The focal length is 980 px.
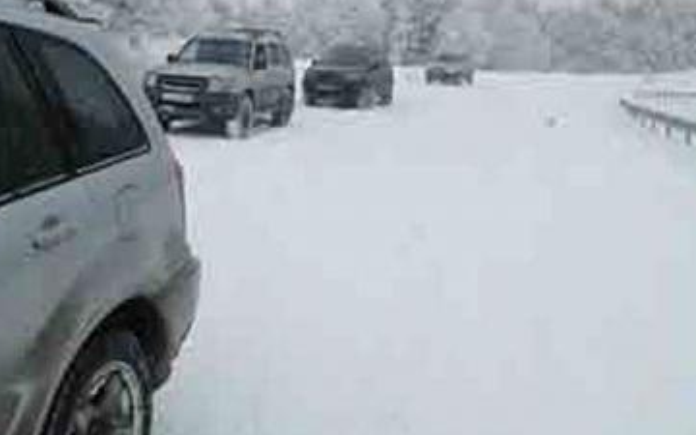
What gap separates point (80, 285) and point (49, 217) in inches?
10.6

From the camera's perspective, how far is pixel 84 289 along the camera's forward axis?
11.0ft

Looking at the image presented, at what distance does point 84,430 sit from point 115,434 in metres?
0.25

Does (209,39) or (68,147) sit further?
(209,39)

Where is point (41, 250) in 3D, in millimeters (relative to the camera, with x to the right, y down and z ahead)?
(-962, 101, 3114)

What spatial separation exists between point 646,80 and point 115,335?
7401cm

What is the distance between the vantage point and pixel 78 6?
20.1m

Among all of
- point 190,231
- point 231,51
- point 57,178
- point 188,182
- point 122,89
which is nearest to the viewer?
point 57,178

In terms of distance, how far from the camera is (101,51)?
13.2ft

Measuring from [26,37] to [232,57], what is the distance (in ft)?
57.0

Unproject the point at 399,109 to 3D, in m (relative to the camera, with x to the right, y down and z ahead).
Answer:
(1.62, -3.42, 30.70)

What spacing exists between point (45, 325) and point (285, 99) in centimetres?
1962

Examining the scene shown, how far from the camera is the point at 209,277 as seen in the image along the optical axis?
7.72 meters

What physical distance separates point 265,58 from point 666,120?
1058 cm

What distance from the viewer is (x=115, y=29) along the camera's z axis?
78.0 ft

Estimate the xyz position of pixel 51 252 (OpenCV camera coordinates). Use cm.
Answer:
(-95, 11, 318)

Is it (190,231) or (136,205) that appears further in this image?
(190,231)

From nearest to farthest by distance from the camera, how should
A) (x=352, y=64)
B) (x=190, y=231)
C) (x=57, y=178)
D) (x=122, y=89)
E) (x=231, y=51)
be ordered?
(x=57, y=178), (x=122, y=89), (x=190, y=231), (x=231, y=51), (x=352, y=64)

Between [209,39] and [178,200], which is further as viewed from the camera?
[209,39]

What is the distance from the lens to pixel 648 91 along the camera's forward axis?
5644cm

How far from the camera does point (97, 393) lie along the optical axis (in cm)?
363

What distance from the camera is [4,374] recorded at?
287cm

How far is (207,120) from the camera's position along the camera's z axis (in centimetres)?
1891
